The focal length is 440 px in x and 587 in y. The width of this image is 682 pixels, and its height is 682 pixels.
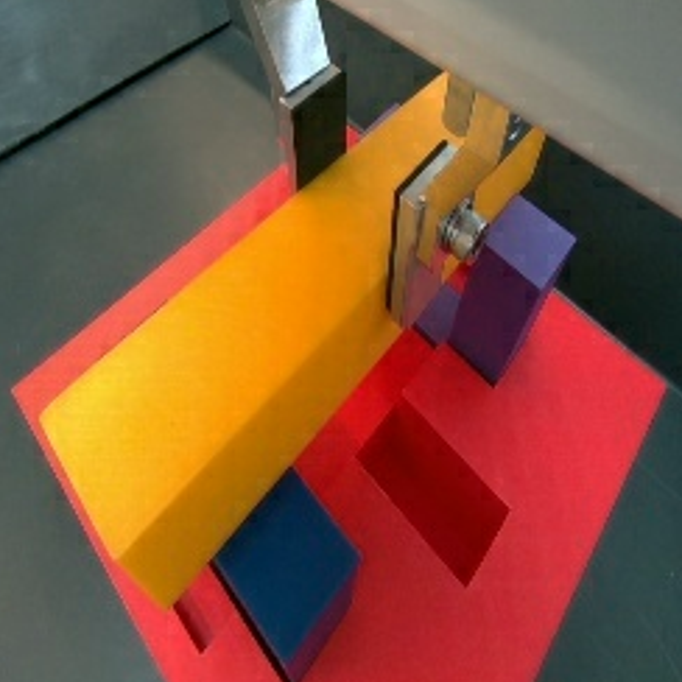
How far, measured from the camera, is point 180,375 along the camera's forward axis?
0.353ft

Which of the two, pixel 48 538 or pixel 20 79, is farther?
pixel 20 79

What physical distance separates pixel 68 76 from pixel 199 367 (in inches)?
14.85

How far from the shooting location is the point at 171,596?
4.33 inches

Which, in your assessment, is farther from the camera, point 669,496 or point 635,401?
point 669,496

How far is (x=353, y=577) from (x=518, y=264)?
11.2 centimetres

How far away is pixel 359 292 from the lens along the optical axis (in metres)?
0.122

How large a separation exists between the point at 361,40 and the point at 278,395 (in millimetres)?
294

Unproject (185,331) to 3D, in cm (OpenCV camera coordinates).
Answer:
(-4.1, -0.2, 11.4)

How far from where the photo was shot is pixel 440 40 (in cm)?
6.4

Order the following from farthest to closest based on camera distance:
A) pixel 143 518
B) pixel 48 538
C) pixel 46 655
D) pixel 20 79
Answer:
1. pixel 20 79
2. pixel 48 538
3. pixel 46 655
4. pixel 143 518

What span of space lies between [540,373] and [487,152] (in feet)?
0.465

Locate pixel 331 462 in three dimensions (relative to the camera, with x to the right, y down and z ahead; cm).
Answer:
(-0.5, 4.3, 20.6)

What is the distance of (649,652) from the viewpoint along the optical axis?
0.705 ft

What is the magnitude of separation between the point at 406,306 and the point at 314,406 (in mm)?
34

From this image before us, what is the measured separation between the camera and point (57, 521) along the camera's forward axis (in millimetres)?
232

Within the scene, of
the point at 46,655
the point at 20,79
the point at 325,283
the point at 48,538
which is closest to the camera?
the point at 325,283

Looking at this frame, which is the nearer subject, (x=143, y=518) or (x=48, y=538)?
(x=143, y=518)

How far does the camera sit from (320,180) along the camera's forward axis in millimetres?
141

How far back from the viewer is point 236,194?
34.4 cm

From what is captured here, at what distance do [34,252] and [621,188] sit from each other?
390 millimetres

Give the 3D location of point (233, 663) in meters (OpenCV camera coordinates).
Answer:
(-0.040, 0.089, 0.159)

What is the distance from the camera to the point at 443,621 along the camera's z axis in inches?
6.59
